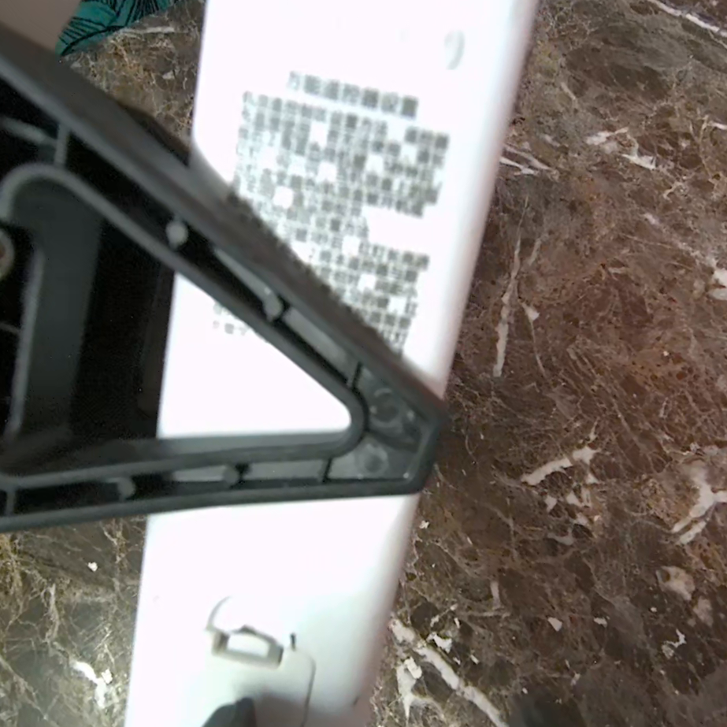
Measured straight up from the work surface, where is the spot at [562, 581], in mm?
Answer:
It's 0 mm up.
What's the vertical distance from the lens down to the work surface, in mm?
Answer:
The camera is at 257 mm.
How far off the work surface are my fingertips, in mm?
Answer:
The tips are 151 mm up.
